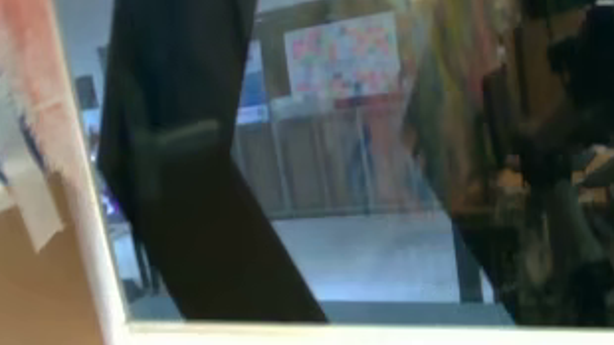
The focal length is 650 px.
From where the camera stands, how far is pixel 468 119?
0.634m

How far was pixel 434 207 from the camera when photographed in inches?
26.27

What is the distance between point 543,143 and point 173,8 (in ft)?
1.402

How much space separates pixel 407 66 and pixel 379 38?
0.040m

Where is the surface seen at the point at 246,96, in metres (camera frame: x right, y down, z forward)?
(-0.068, -0.085, 0.726)

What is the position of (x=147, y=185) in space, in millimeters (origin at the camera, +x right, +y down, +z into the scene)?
(-202, 17, 813)

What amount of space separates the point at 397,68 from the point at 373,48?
32 mm

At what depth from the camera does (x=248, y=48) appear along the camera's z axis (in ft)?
2.333

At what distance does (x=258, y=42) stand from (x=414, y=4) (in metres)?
0.176

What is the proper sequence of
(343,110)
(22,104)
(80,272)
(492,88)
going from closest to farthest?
(492,88)
(343,110)
(22,104)
(80,272)

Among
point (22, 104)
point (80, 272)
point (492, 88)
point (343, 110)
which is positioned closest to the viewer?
point (492, 88)

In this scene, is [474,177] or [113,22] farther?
[113,22]

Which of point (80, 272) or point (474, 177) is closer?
point (474, 177)

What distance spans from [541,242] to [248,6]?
15.34 inches

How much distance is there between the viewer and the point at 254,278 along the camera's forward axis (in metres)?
0.778

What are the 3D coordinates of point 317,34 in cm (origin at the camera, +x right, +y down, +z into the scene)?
(1.1, -14.3, 67.6)

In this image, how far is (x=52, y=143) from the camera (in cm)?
78.0

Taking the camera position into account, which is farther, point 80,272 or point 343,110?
point 80,272

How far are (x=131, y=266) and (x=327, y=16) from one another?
0.427 metres

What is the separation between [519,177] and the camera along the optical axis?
0.627 meters

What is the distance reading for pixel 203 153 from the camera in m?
0.767

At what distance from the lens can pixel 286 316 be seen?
2.537 feet

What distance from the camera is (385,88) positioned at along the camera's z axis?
0.661 meters
